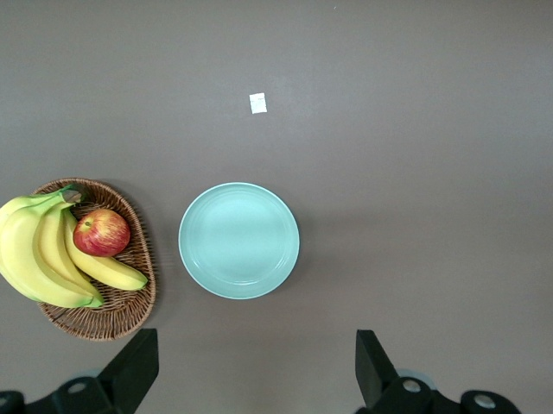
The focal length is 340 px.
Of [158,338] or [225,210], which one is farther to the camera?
[158,338]

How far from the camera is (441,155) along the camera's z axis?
548 mm

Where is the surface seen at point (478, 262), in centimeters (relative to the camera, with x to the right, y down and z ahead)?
(34.8, 9.1, 58.1)

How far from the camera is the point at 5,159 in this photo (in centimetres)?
54.5

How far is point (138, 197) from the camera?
55.8cm

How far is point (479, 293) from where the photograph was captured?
0.59 meters

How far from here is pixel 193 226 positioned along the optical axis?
55.5 centimetres

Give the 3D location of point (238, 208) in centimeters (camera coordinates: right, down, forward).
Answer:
(-6.9, -0.4, 55.9)

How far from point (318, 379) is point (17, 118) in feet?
2.23

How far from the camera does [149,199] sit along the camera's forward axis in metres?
0.56

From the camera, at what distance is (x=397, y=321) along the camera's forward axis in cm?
59.9

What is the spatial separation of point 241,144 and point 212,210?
0.390 ft

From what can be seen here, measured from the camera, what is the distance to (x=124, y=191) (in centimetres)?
55.6

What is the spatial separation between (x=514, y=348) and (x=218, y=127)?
0.66 metres

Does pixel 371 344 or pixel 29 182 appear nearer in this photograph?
pixel 371 344

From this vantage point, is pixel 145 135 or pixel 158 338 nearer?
pixel 145 135

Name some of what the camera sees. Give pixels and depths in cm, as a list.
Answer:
- small white tag [257, 103]: 53.2 cm

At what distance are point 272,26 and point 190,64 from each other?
0.14 metres
